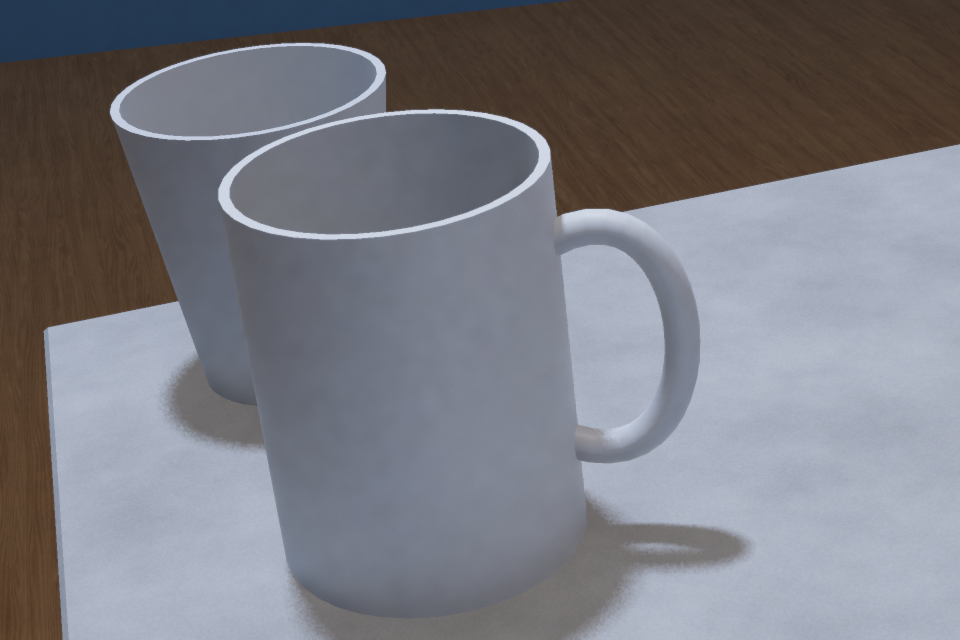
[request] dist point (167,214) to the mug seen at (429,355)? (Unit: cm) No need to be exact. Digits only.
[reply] 16
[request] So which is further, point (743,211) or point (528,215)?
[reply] point (743,211)
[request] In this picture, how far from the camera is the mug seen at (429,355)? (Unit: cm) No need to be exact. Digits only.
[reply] 47
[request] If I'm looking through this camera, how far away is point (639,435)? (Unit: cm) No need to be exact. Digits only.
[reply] 52
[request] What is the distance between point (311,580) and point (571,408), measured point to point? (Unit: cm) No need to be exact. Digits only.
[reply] 9
